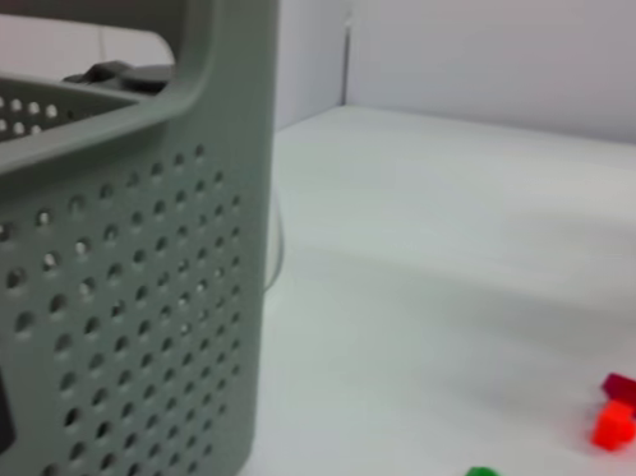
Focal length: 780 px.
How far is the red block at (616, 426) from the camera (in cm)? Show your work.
Real size ~ 2.0 cm
Endpoints: (609, 449), (624, 404)
Size in the image = sqrt((624 - 609)**2 + (449 - 404)**2) = 47 px
Distance = focal length * real size / size in the image = 780 * 2.0 / 47 = 33.2 cm
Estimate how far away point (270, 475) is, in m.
0.309
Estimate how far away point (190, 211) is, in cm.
21.1
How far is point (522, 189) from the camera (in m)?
0.630
